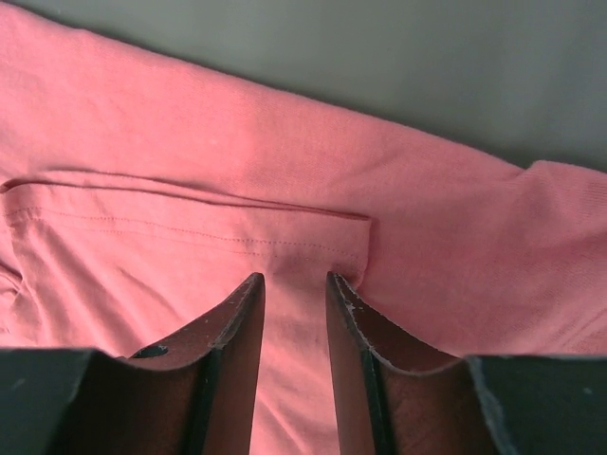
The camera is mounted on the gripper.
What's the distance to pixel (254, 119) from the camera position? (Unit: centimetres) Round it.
Approx. 14 centimeters
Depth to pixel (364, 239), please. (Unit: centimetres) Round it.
Approx. 14 centimeters
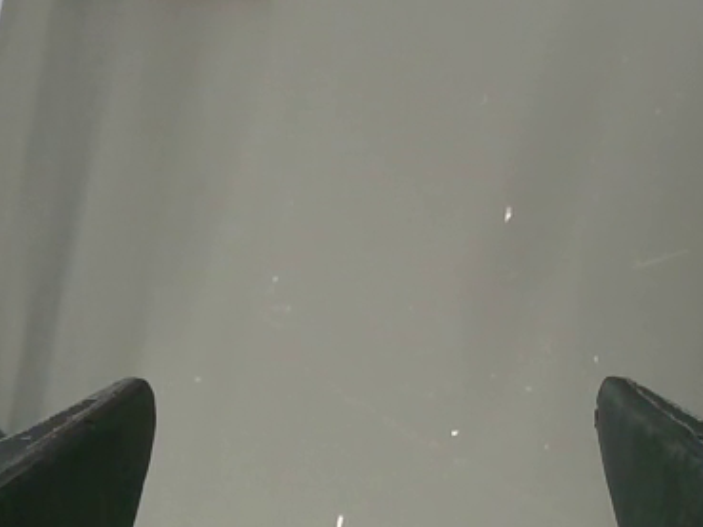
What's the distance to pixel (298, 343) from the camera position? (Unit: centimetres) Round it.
Approx. 43 centimeters
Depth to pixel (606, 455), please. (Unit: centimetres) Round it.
Approx. 14 centimeters
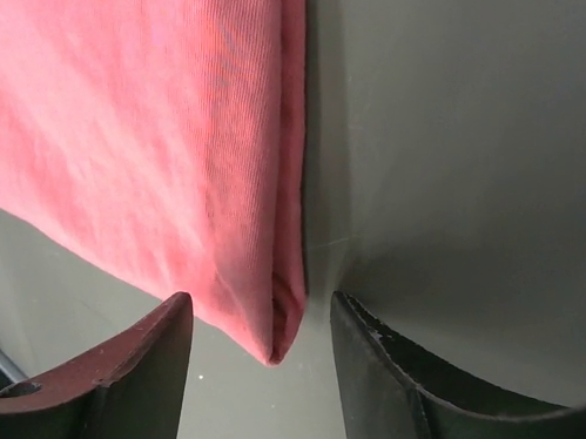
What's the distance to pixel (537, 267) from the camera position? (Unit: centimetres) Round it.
Approx. 11 centimeters
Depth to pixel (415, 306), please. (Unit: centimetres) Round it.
Approx. 13 centimeters
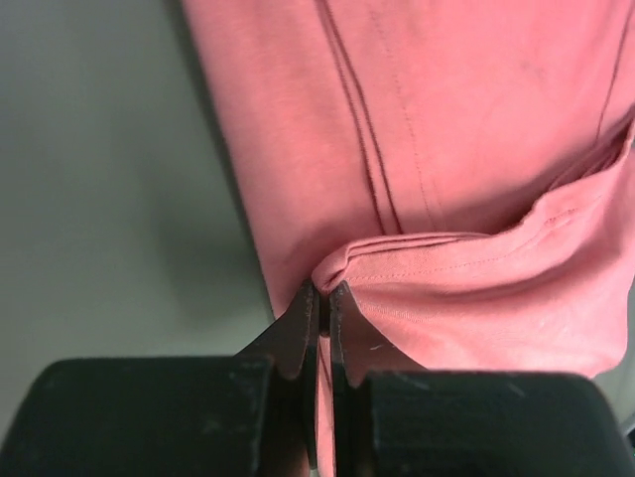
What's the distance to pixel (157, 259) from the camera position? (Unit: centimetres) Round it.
Approx. 12 centimeters
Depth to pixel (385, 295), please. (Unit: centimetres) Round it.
Approx. 16 centimeters
